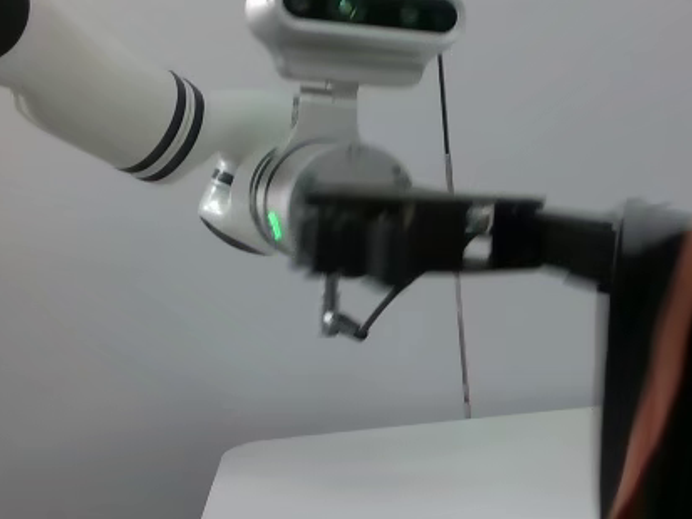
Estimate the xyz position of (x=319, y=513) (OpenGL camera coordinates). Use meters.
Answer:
(-0.016, -0.159, -0.637)

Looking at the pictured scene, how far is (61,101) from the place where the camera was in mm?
435

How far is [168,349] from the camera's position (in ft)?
2.656

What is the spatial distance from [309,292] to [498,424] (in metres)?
0.181

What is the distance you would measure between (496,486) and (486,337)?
0.592ft

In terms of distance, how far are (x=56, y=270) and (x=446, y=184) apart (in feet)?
1.013

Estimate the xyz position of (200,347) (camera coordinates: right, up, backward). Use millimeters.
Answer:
(-115, -69, -810)

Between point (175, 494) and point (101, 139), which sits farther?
point (175, 494)

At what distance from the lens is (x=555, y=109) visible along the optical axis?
0.790 metres

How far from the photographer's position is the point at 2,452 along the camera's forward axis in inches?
32.28

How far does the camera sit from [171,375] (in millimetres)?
813

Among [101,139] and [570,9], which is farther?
[570,9]

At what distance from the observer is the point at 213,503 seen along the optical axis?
67.1cm

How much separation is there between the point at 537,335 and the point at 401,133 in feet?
0.647

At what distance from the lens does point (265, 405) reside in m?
0.817

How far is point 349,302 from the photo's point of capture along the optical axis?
0.808m

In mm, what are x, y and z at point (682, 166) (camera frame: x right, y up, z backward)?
(269, 74, -797)

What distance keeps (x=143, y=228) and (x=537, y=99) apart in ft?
1.057

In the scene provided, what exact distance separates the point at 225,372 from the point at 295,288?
0.087 m

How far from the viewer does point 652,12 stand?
78.0 cm
